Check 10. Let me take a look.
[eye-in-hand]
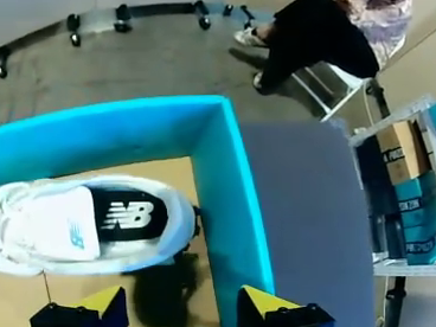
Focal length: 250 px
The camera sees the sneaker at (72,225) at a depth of 172 mm.
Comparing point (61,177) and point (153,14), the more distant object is point (153,14).
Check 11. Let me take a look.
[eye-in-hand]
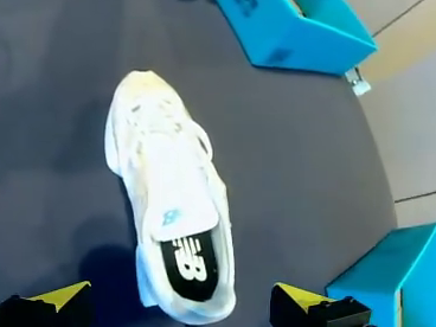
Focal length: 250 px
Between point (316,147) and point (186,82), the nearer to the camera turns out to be point (186,82).
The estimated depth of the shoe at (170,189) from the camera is 205 mm.
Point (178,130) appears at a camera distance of 233 mm.
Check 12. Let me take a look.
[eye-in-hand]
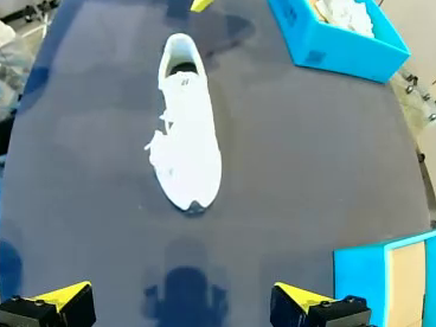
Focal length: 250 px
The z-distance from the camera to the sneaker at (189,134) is 354 mm.
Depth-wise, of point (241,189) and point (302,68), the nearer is point (241,189).
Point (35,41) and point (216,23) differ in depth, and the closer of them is point (216,23).
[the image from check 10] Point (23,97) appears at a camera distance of 1004 mm.
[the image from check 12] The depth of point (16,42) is 884 mm.
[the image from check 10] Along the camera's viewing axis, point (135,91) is 1199 mm out.
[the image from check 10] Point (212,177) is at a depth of 253 mm.
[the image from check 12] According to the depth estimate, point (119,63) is 490 mm from the camera.
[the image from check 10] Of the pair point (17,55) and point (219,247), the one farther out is point (17,55).
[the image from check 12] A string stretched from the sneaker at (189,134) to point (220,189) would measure 115 mm.
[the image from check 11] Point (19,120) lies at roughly 248 mm from the camera.
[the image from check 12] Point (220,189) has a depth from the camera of 417 mm.
